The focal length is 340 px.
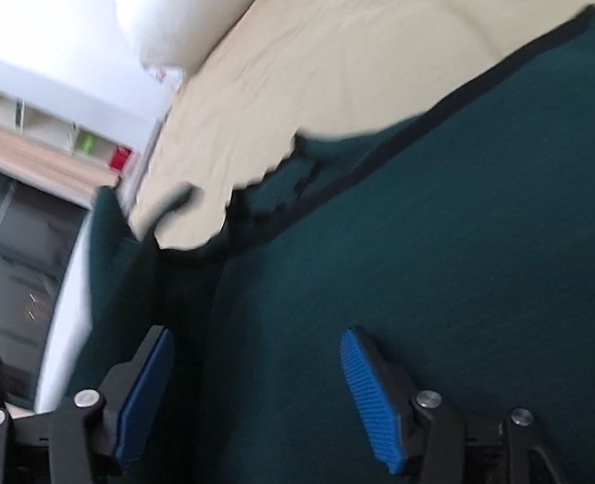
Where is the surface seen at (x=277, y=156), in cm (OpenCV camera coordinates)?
(-1.8, -8.1, 31.9)

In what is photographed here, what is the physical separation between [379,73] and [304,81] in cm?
12.1

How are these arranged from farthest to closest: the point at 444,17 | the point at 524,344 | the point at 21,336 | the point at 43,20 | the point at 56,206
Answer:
the point at 56,206 → the point at 21,336 → the point at 43,20 → the point at 444,17 → the point at 524,344

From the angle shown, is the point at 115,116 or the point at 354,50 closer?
the point at 354,50

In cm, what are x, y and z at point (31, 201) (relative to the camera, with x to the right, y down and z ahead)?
(-187.7, -29.7, 189.1)

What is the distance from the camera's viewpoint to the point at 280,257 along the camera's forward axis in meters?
0.207

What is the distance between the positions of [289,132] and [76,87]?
1.772 meters

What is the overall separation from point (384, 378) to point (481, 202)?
7.9 centimetres

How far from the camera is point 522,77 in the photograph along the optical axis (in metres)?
0.121

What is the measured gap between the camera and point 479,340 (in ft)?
0.334

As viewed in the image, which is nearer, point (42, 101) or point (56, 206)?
point (42, 101)

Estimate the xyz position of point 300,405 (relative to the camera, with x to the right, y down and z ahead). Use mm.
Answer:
(3, 74, 145)

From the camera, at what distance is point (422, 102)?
0.627ft

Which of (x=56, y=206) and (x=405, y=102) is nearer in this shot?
(x=405, y=102)

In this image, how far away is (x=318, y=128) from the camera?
0.282 meters

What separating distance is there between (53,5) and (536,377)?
222.1 centimetres

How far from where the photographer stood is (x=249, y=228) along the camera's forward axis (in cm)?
24.6

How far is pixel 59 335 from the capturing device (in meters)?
1.738

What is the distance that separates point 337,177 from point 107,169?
230.7 cm

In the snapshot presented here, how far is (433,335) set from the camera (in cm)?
11.5

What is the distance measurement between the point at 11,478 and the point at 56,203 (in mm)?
2604

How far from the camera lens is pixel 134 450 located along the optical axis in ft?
0.207

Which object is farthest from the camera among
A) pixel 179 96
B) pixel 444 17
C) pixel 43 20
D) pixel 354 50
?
pixel 43 20
